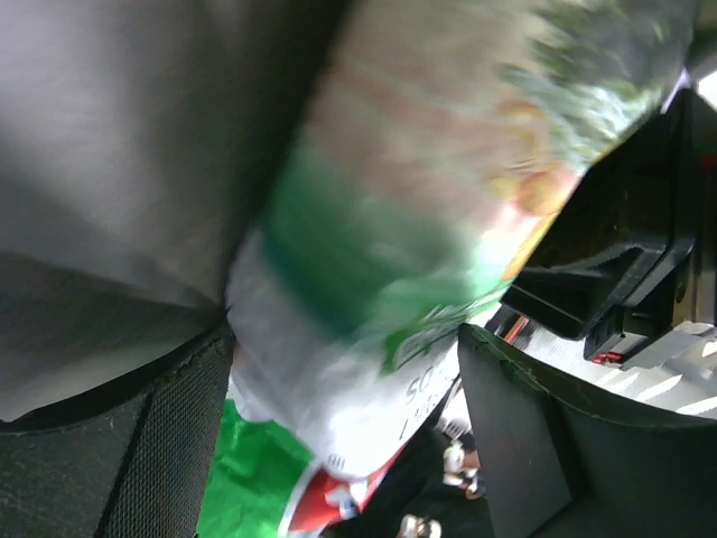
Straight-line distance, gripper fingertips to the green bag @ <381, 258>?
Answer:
4.9 cm
